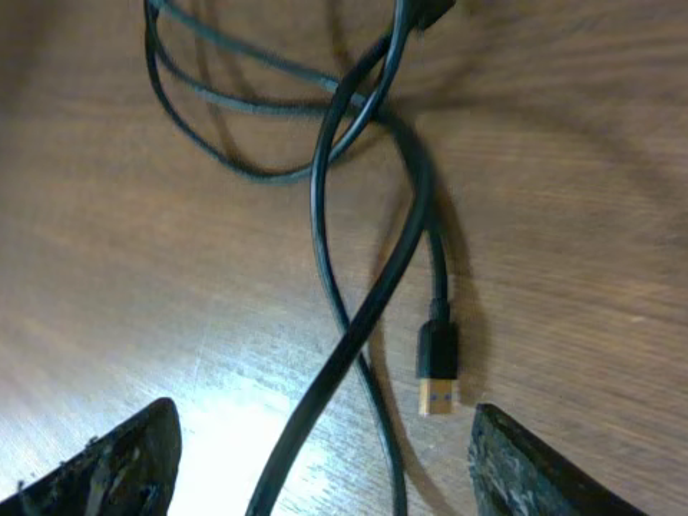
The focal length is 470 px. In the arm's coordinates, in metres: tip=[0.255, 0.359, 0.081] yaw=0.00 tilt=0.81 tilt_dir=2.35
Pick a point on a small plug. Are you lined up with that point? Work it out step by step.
Small plug: pixel (439, 350)
Spot straight below the gripper: (479, 377)
Error right in the picture ≈ -0.012 m
Error up in the picture ≈ 0.010 m
Picture right, in the arm's axes = (cos(yaw), sin(yaw)) = (cos(0.00), sin(0.00)) = (1.000, 0.000)
Picture up, in the arm's axes = (-sin(yaw), cos(yaw)) = (0.000, 1.000)
Move = error right * picture right + error up * picture up = -0.012 * (1.000, 0.000) + 0.010 * (0.000, 1.000) = (-0.012, 0.010) m
Goal = tip + move = (0.255, 0.359) + (-0.012, 0.010) = (0.243, 0.369) m
Length of the move = sqrt((-0.012)^2 + 0.010^2) = 0.016 m
Lined up (within 0.02 m)? 0.016 < 0.02, so yes
